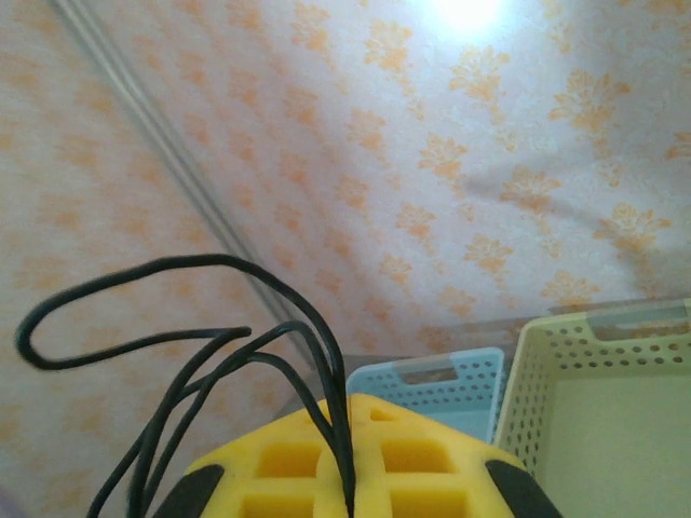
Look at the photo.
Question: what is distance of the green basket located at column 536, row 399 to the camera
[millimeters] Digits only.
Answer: 426

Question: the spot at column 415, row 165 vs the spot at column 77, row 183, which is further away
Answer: spot at column 77, row 183

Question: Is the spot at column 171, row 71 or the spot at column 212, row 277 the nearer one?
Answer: spot at column 171, row 71

